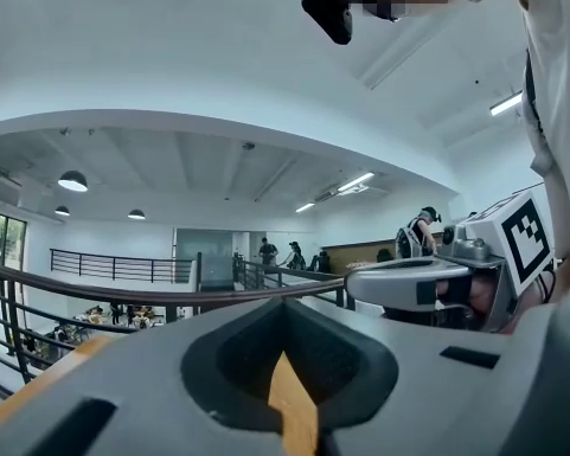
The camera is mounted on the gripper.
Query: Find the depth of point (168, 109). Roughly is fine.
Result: 95 centimetres.
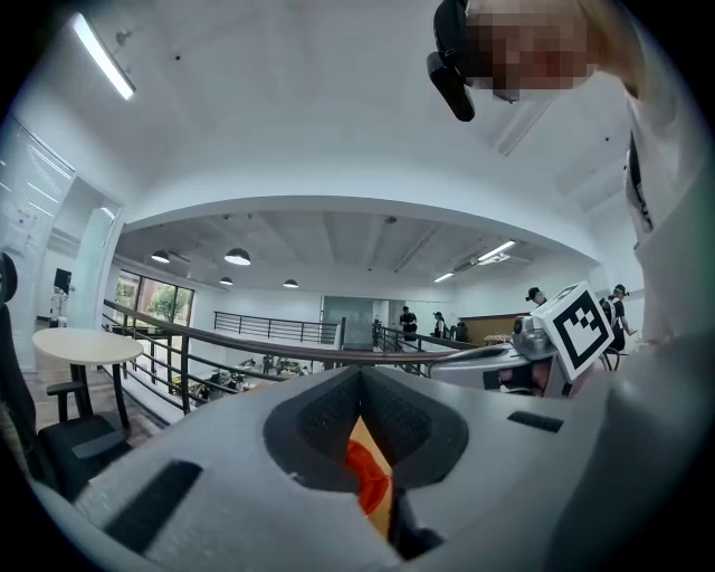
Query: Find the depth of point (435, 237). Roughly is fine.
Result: 430 centimetres.
